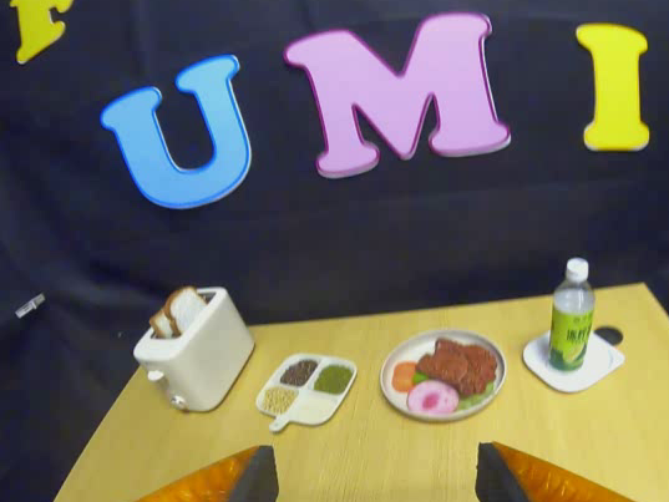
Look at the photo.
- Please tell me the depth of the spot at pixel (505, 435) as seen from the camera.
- approx. 0.473 m
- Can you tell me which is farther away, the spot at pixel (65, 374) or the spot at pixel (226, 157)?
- the spot at pixel (65, 374)
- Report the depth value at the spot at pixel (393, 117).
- approx. 0.684 m
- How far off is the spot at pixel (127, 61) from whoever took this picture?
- approx. 0.670 m
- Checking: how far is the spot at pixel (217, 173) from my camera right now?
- approx. 0.782 m
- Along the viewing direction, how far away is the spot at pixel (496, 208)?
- approx. 0.743 m
